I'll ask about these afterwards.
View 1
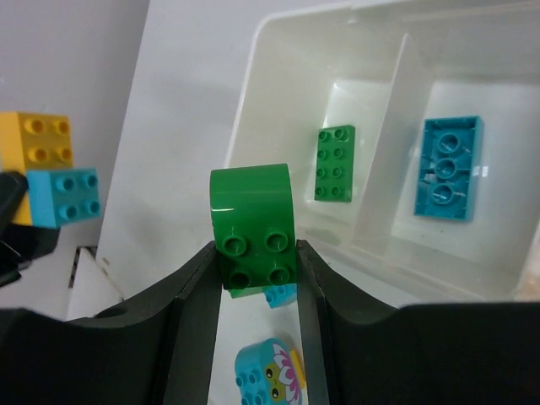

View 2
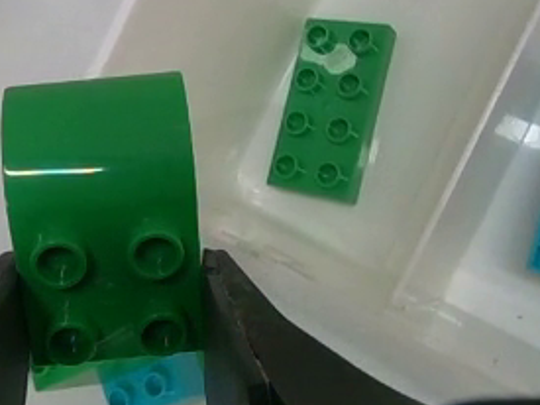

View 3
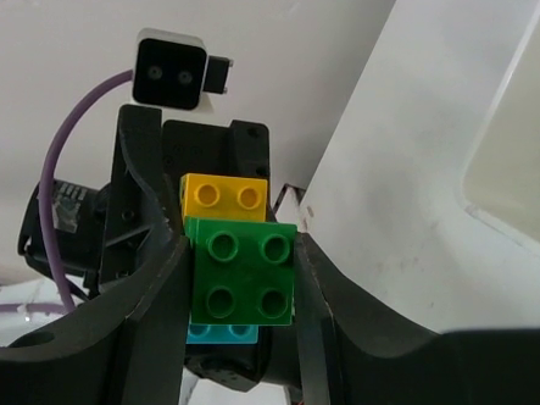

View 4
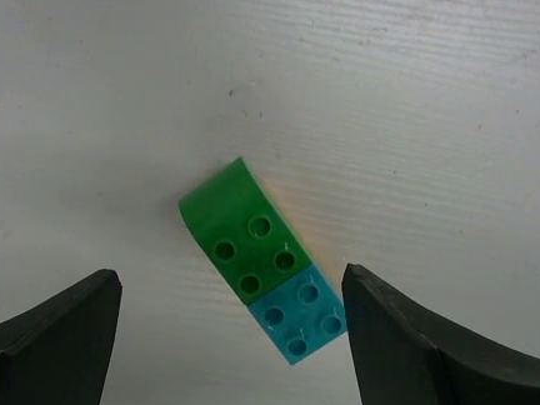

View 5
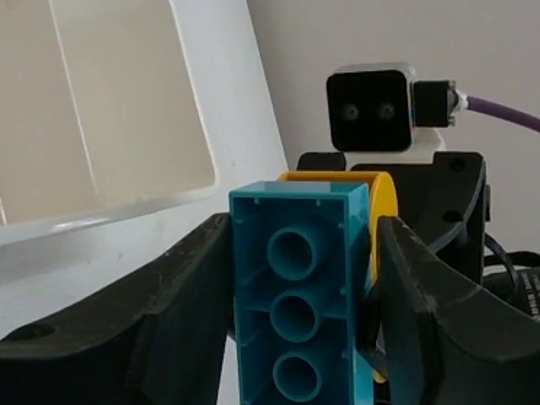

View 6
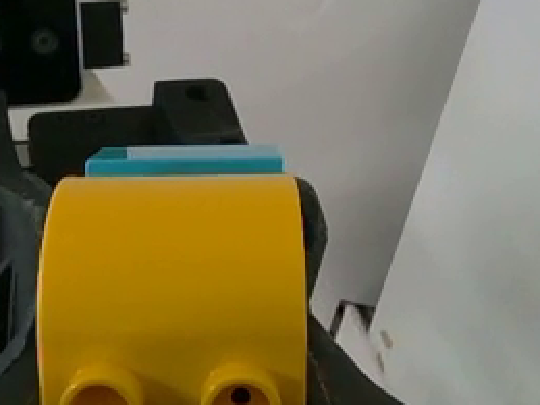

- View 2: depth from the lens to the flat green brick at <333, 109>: 28 centimetres.
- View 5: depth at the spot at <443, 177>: 22 centimetres.
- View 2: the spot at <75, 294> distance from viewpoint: 13 centimetres.
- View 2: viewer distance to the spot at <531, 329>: 25 centimetres.
